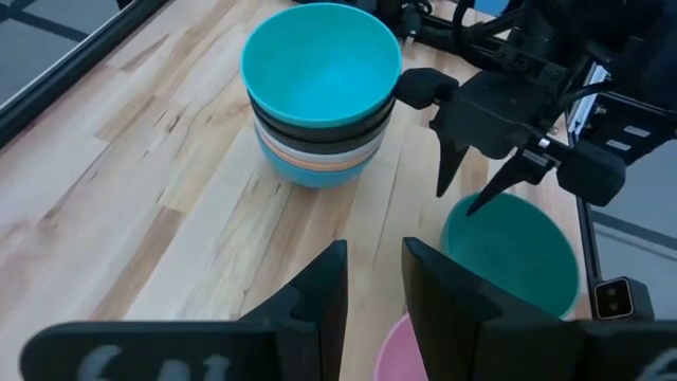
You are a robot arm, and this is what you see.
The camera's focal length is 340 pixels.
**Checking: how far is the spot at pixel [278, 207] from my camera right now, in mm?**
Approximately 413 millimeters.

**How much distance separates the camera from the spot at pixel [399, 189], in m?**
Approximately 0.461 meters.

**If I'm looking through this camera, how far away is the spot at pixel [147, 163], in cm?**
Approximately 41.3 centimeters.

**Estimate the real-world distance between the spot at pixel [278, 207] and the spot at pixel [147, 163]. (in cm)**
Approximately 16.9 centimeters.

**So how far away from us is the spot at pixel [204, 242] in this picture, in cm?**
Approximately 37.5 centimeters.

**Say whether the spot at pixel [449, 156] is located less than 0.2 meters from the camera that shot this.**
No.

